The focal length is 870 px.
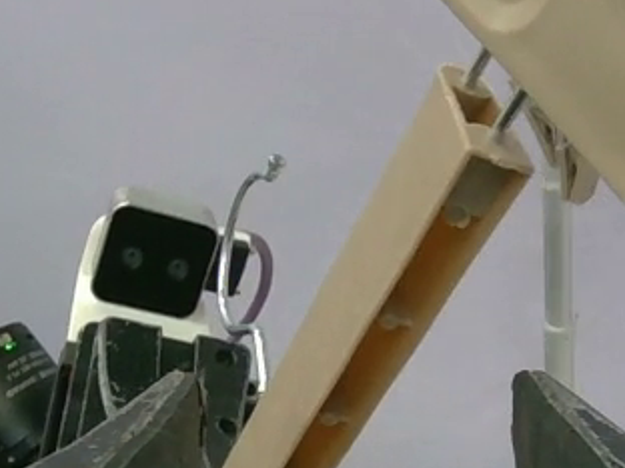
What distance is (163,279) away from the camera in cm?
34.0

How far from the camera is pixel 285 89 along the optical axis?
0.759 m

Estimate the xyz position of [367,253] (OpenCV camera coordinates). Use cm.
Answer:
(1.0, 0.3, 14.8)

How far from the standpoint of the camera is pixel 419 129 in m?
0.141

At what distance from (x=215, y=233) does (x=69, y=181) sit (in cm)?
44.2

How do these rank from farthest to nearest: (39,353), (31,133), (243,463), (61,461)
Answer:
1. (31,133)
2. (39,353)
3. (243,463)
4. (61,461)

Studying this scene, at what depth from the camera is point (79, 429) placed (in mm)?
293

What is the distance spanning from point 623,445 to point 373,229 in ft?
0.199

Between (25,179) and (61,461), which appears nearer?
(61,461)

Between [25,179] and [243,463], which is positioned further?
[25,179]

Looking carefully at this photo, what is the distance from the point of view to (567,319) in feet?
2.220

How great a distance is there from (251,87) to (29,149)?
192 millimetres

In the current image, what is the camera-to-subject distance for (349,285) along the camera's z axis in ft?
0.501

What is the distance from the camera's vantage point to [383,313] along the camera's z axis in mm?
142

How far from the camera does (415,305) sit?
142 mm

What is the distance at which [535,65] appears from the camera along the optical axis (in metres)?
0.110

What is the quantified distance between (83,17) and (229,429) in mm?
518

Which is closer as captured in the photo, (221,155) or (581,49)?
(581,49)

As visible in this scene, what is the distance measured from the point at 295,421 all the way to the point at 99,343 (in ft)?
0.506

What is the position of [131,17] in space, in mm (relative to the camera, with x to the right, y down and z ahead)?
(-147, -176, 729)

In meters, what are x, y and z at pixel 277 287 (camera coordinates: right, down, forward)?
(-0.031, 0.050, 0.795)

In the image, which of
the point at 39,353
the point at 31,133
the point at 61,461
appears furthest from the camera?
the point at 31,133

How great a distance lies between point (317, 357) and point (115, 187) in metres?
0.621
